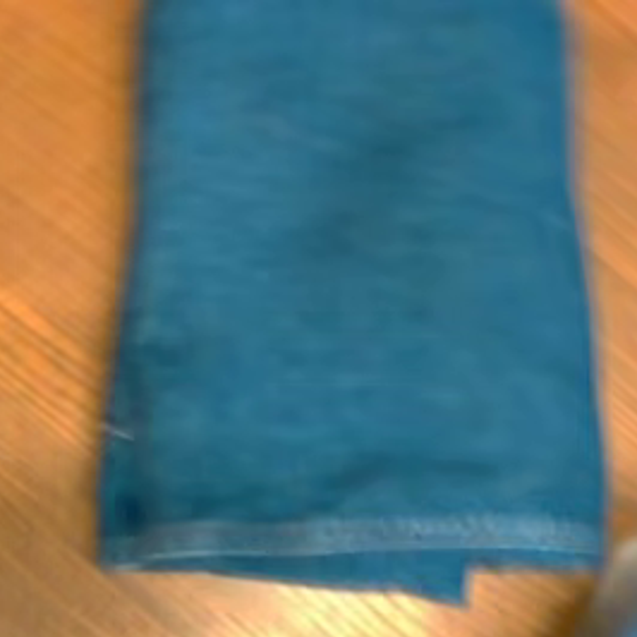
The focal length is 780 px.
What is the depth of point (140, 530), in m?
0.31
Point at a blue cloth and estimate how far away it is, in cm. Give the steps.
Location: (350, 444)
Edges: (125, 300), (585, 300)
Span in the image = 585 − 125 = 460 px
True span ≈ 20.0 cm
Depth = focal length × true span ÷ span in the image = 780 × 20.0 ÷ 460 = 33.9 cm
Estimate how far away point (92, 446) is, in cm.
36.2
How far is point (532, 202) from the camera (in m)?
0.34
